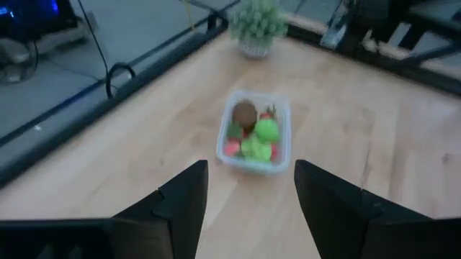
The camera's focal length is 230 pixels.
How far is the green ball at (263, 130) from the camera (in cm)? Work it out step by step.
True span: about 4.4 cm
Opposite edges: (254, 130), (278, 130)
Apparent span = 278 - 254 = 24 px
Depth = focal length * true span / apparent span = 230 * 4.4 / 24 = 42.2 cm
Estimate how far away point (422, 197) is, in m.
0.409
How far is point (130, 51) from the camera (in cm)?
204.3
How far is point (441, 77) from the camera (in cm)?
65.7
